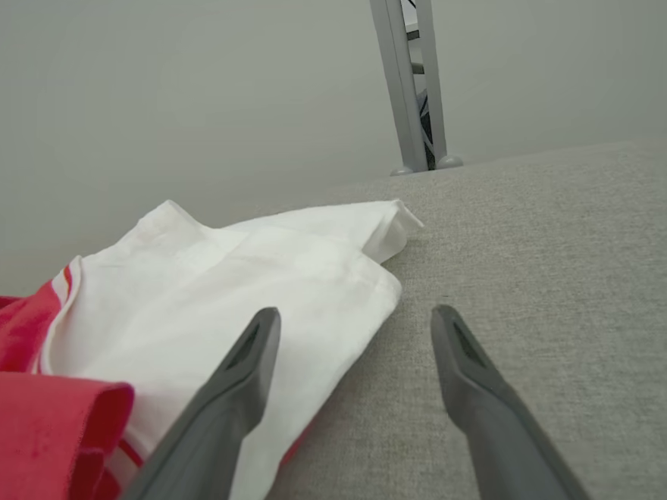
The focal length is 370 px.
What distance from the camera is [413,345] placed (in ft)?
0.448

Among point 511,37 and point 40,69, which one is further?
point 40,69

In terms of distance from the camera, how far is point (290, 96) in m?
0.547

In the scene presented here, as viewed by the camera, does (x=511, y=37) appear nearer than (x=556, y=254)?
No

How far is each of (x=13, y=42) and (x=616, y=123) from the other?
851 mm

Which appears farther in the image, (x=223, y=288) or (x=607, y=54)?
(x=607, y=54)

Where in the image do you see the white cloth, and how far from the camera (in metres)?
(223, 284), 0.149 metres

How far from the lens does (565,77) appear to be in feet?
1.537

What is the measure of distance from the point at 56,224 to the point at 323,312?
871 mm

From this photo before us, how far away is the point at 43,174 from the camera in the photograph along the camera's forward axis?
2.339ft

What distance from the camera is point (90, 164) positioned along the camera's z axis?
677 millimetres

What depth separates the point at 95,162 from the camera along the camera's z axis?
67.5 cm

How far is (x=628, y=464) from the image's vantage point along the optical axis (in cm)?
8.6

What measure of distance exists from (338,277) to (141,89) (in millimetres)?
579

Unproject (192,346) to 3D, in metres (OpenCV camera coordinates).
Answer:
(-0.051, 0.035, 0.134)

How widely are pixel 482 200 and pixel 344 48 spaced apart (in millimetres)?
382

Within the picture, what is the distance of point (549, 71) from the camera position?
1.537 feet

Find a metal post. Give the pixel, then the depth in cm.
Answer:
[408,72], 50.5 cm

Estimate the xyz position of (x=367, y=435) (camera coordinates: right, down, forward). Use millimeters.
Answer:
(11, 59, 115)
